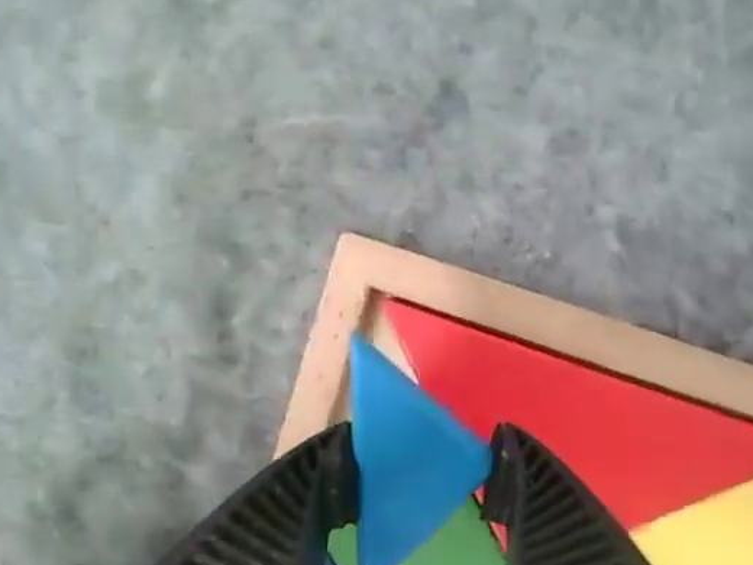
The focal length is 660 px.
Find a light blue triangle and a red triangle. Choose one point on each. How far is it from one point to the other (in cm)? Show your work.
Light blue triangle: pixel (422, 462), depth ≈ 11.6 cm
Red triangle: pixel (649, 451), depth ≈ 14.0 cm
Difference in the image plane ≈ 4.9 cm
Depth difference = 14.0 - 11.6 = 2.4 cm
Total distance = sqrt(difference in the image plane^2 + depth difference^2) = sqrt(4.9^2 + 2.4^2) = 5.5 cm
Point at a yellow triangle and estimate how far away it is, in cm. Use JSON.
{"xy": [717, 552], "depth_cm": 14.0}
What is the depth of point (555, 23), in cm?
14.3
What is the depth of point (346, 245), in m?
0.147
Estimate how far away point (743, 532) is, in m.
0.139
